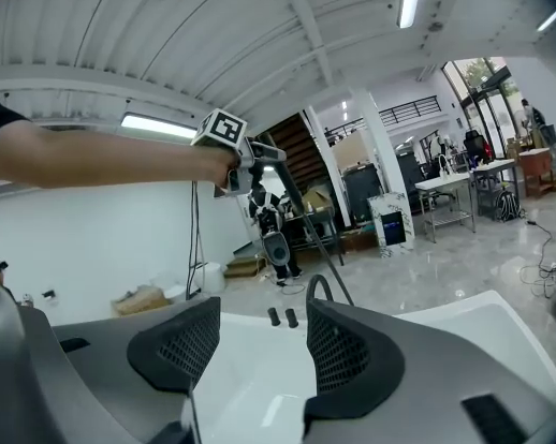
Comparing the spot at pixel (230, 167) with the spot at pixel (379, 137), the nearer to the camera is the spot at pixel (230, 167).
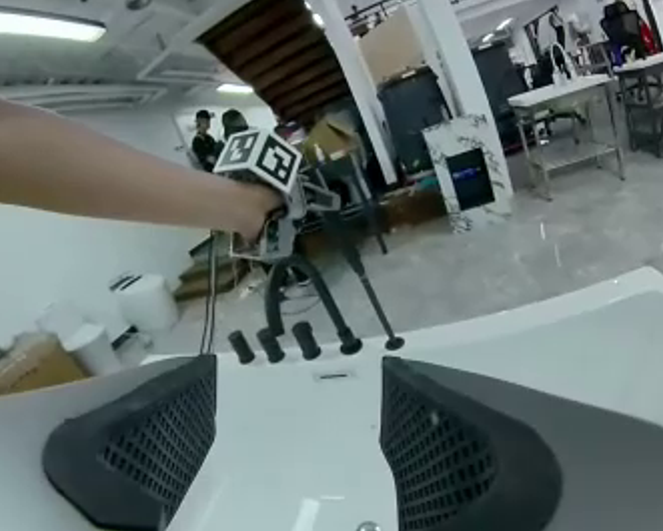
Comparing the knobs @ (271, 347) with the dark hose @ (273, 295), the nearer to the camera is the dark hose.
